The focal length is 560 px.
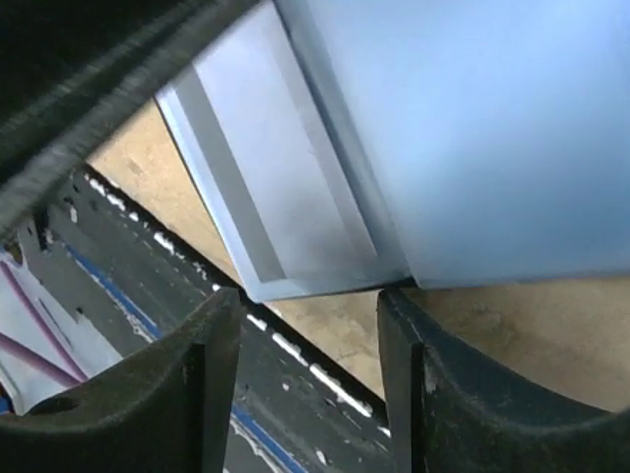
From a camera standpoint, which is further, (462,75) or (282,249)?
(282,249)

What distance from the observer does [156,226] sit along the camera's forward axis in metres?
0.233

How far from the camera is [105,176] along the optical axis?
0.250 metres

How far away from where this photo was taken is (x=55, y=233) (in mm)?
318

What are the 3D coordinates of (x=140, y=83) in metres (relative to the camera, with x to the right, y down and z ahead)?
(-0.018, -0.016, 0.058)

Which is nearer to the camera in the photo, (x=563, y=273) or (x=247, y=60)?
(x=563, y=273)

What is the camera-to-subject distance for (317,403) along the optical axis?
0.196 metres

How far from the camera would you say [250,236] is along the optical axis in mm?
165

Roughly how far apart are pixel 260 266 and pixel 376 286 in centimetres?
4.1

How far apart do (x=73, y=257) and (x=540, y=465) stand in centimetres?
30.3

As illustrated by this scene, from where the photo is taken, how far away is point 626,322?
0.354ft

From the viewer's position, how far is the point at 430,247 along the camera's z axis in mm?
118

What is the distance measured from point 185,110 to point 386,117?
0.073 meters

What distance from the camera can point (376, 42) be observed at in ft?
0.345

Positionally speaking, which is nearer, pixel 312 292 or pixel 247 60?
pixel 247 60

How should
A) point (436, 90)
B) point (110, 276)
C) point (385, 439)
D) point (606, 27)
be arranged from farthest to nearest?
point (110, 276) → point (385, 439) → point (436, 90) → point (606, 27)

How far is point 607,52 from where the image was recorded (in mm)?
82

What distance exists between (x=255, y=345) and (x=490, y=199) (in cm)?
12.8

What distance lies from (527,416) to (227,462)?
23.0 cm

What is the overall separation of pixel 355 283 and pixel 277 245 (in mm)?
27

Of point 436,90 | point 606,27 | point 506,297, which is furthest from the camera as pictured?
point 506,297

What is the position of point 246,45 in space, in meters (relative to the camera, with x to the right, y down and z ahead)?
(-0.016, -0.045, 0.133)

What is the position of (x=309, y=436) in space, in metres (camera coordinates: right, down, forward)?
(-0.002, 0.075, 0.209)
